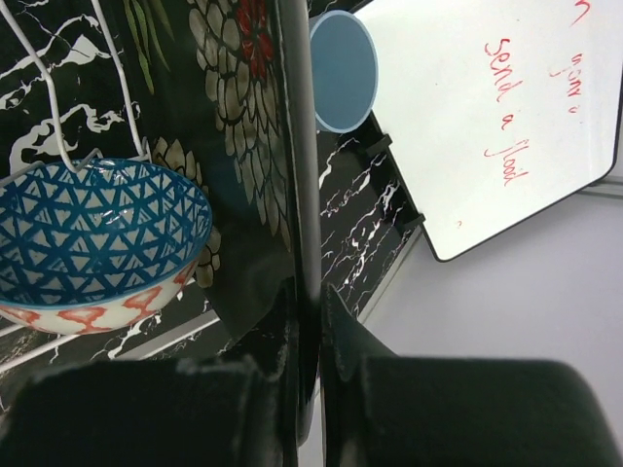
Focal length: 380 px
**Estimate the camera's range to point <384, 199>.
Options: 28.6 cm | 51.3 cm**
51.3 cm

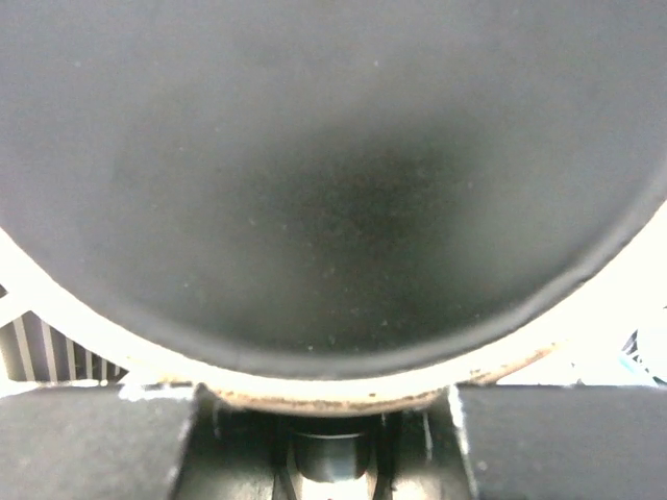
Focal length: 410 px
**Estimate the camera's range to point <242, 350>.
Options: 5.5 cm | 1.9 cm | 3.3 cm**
5.5 cm

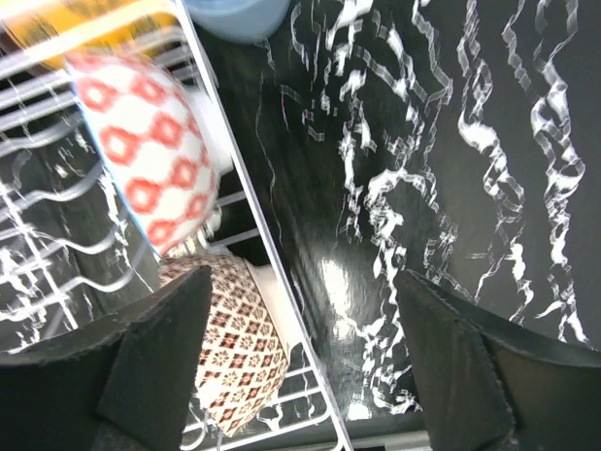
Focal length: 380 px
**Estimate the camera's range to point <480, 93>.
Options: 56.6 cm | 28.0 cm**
28.0 cm

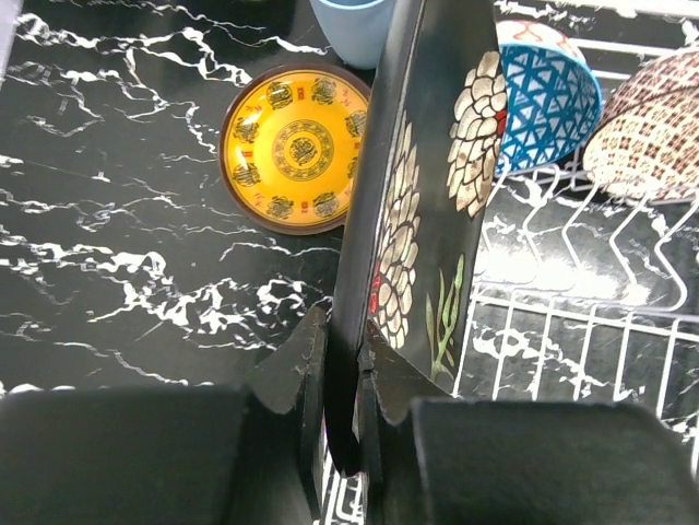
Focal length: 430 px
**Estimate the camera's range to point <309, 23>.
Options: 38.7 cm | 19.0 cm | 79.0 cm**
38.7 cm

